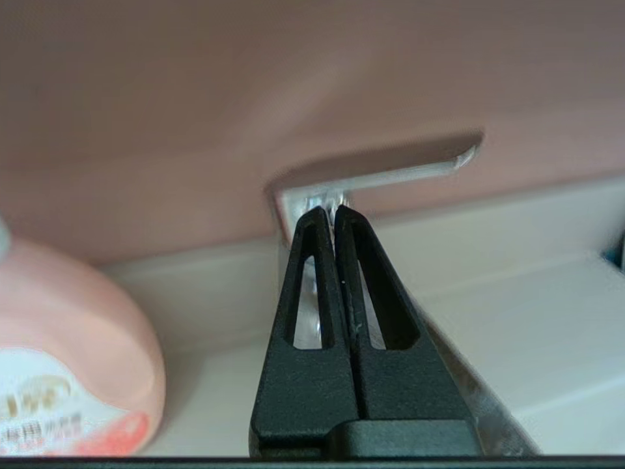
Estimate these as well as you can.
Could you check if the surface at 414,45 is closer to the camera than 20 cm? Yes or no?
No.
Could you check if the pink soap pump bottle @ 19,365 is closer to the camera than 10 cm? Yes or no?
No.
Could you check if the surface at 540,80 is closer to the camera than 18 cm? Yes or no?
No.
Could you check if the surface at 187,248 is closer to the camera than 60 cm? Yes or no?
Yes.
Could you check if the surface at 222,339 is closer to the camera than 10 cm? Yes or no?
No.
